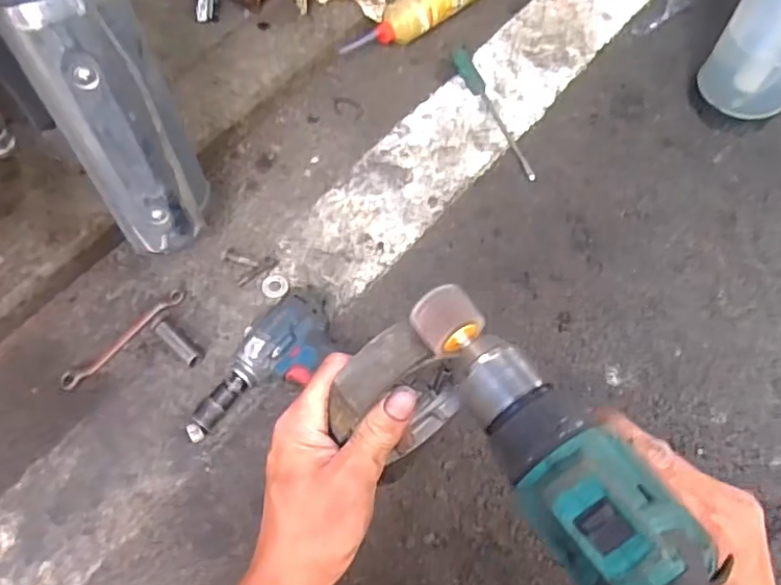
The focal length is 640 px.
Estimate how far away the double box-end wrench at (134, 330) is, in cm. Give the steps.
Opposite edges: (60, 388), (184, 294)
Real size across the view ≈ 20.0 cm
Apparent size = √((184 - 60)² + (388 - 294)²) = 156 px
Distance = focal length × real size / apparent size = 640 × 20.0 / 156 = 82.1 cm
